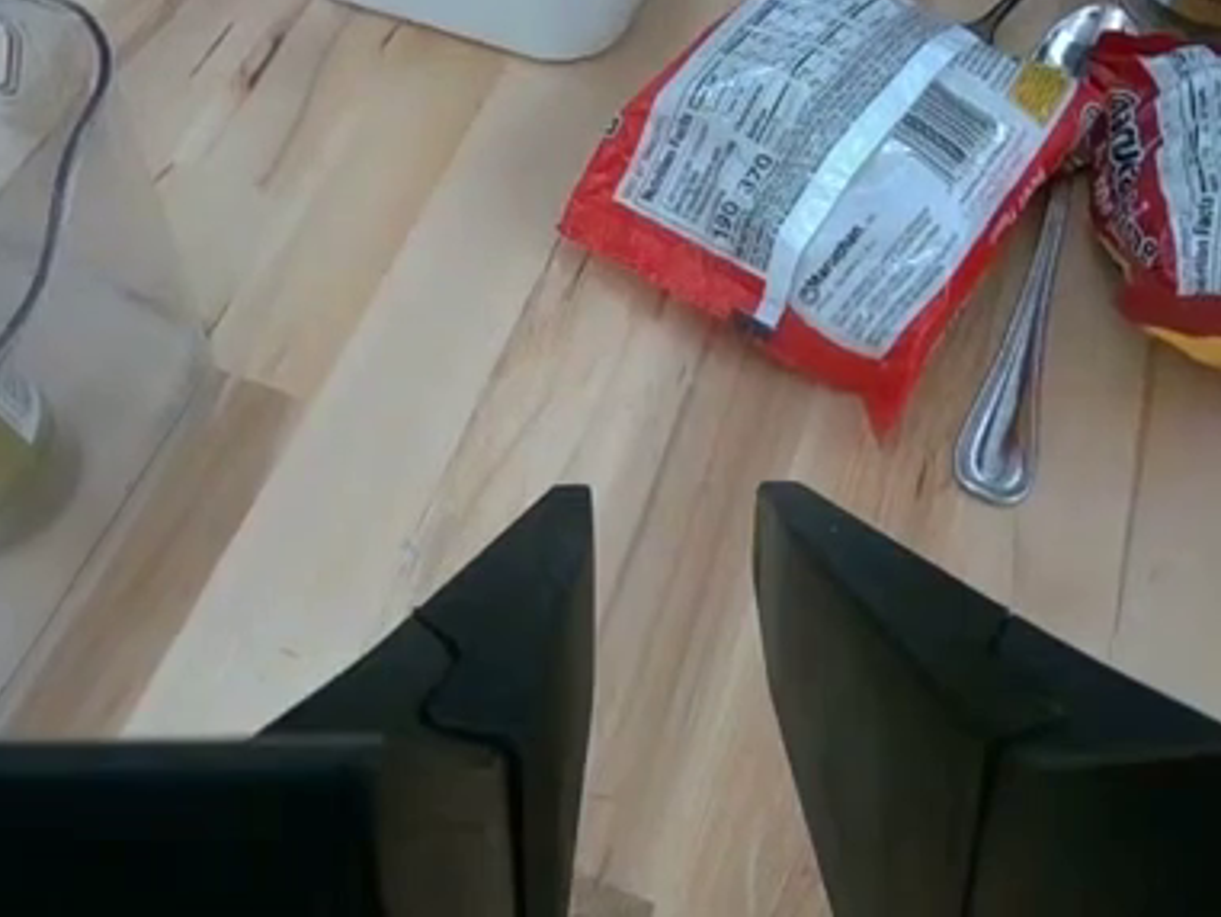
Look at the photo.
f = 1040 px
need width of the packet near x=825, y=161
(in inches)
4.1
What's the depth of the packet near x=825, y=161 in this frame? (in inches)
11.0
